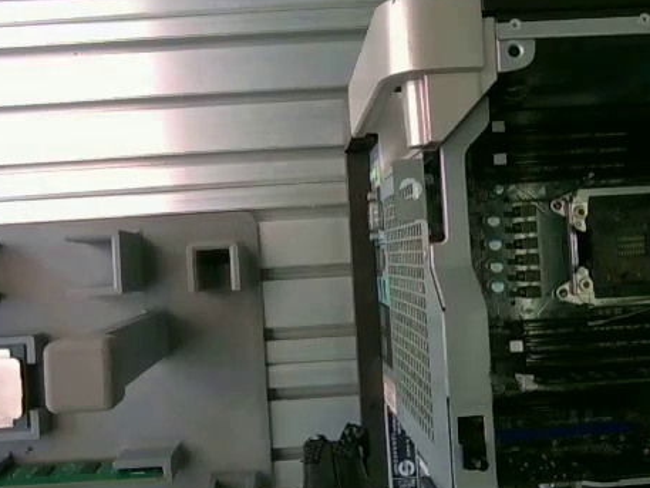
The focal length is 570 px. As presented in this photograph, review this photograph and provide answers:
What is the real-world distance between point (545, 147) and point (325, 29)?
164 mm

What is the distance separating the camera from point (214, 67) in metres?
0.376

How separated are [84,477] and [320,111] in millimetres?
277

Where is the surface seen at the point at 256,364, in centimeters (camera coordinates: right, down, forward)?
(-4.5, 7.9, 36.8)

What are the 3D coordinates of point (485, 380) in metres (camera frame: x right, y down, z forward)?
(0.059, 0.050, 0.210)

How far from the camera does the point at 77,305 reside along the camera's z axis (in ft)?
1.184

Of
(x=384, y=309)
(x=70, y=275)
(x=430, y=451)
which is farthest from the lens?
(x=70, y=275)

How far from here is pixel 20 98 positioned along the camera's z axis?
36.8cm

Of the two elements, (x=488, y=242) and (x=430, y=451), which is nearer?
(x=430, y=451)

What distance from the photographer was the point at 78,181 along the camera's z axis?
369 mm

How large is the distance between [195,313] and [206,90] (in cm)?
14.9

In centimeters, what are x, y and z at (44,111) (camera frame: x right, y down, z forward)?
(-18.9, -8.9, 36.9)

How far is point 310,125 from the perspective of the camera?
378mm

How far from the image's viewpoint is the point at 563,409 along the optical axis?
1.189ft

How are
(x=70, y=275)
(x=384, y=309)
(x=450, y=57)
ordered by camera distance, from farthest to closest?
(x=70, y=275) → (x=384, y=309) → (x=450, y=57)

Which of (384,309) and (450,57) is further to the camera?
(384,309)

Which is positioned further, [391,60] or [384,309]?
[384,309]

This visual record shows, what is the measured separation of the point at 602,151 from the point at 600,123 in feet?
0.060

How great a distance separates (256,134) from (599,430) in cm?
28.8

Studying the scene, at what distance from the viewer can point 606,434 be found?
349 millimetres

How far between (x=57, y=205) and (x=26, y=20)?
5.06 inches

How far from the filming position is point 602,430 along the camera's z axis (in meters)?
0.356

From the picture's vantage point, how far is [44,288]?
1.182 feet
